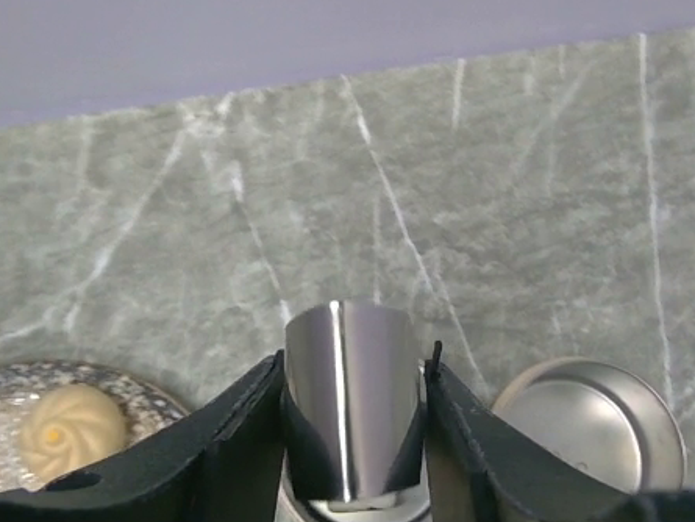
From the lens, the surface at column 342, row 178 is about 444 mm away.
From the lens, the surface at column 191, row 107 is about 465 mm away.
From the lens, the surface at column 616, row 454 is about 362 mm away.
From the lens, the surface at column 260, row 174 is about 445 mm away.
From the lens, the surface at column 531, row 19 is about 455 mm away.
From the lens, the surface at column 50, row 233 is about 432 mm away.
